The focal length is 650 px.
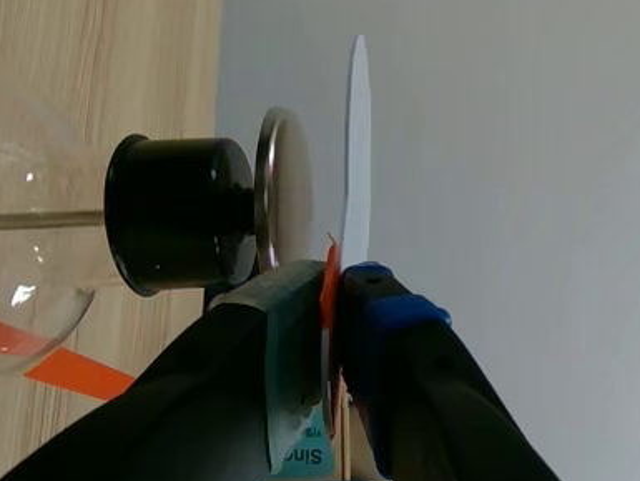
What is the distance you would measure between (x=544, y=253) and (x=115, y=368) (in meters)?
0.768

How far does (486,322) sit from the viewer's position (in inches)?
41.43

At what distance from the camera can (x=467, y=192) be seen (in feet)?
3.207

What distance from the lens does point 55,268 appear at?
16.6 centimetres

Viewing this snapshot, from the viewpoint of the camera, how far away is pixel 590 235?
38.62 inches

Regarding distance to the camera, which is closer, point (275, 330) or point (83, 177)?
point (275, 330)

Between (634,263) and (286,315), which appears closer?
(286,315)

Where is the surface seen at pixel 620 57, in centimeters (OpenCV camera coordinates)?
(42.4, -26.0, 88.6)

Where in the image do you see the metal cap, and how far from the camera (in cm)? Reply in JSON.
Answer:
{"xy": [276, 192], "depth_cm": 14.4}

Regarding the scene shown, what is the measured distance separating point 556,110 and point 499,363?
1.410 feet

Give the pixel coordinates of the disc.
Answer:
(354, 140)

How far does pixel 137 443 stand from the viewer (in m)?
0.070

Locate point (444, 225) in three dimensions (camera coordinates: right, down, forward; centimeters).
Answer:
(19.4, -2.3, 100.1)

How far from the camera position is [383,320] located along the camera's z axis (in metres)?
0.099

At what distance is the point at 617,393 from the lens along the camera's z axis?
1.068 m

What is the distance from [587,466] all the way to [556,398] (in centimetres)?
16.7

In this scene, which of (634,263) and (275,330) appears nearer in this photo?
(275,330)

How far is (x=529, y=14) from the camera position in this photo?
87.6 centimetres

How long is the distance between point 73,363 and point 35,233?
212 millimetres
